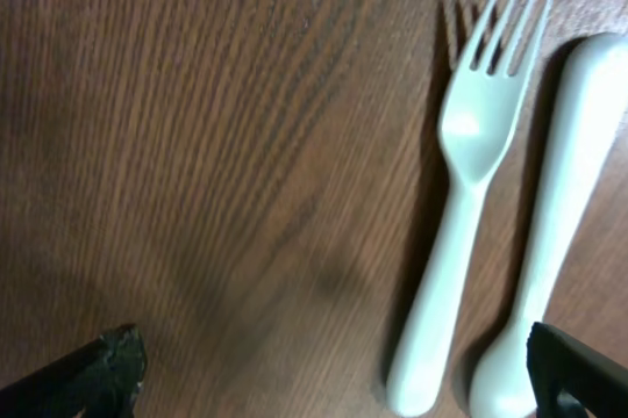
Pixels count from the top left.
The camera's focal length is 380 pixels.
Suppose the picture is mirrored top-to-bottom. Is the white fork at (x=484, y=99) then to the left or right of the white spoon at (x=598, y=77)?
left
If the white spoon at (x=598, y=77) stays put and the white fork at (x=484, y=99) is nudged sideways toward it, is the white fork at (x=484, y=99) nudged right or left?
right
